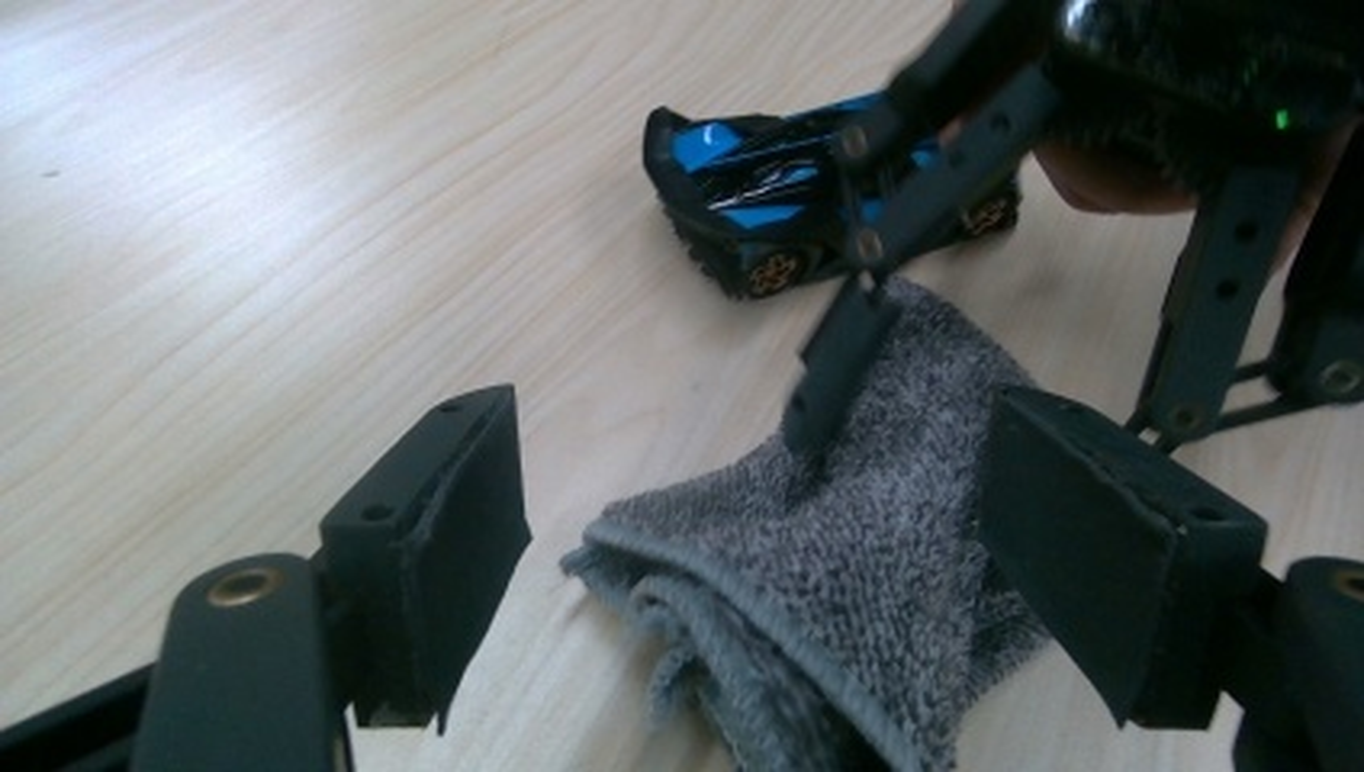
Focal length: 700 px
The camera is 18 cm above the tabletop.
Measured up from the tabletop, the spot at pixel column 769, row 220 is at 3 cm.
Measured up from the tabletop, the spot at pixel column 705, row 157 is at 3 cm.
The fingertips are 8 cm off the tabletop.
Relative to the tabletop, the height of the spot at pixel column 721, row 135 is 3 cm.
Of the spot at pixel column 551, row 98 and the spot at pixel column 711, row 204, the spot at pixel column 551, row 98 is lower.
